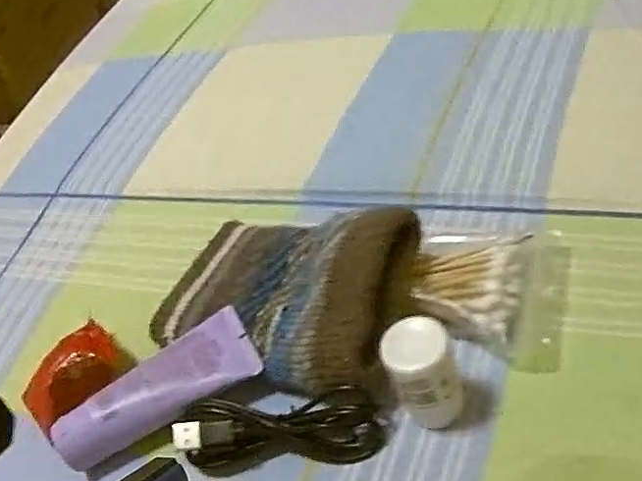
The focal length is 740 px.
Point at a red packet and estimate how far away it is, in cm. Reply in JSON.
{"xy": [74, 377], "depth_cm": 34.4}
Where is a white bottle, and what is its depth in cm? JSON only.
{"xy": [422, 372], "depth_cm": 28.0}
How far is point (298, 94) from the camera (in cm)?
49.7
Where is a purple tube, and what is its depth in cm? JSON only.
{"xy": [157, 392], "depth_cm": 32.4}
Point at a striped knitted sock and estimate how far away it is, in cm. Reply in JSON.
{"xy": [314, 289], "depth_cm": 32.9}
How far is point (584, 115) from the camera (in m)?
0.418
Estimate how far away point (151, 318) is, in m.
0.371
